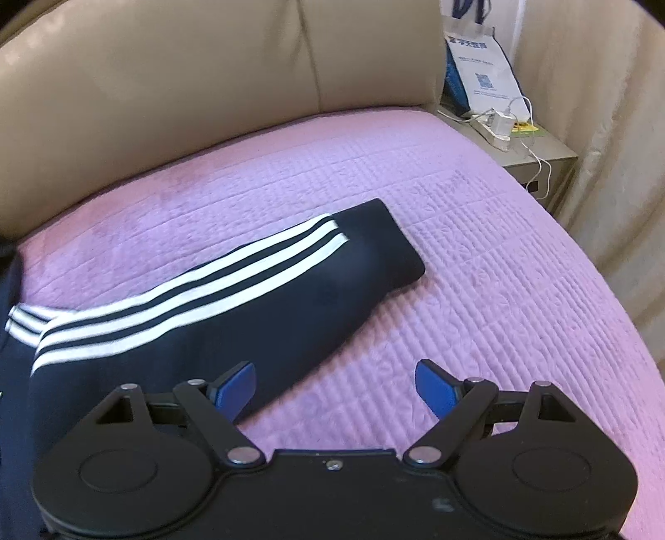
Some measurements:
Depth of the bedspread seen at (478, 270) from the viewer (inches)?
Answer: 10.9in
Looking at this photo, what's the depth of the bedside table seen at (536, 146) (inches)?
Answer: 24.0in
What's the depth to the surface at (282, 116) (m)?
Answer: 0.404m
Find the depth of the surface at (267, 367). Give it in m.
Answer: 0.217m
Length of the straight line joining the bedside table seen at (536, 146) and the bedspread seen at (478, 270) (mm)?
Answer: 617mm
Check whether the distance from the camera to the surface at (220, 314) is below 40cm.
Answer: Yep
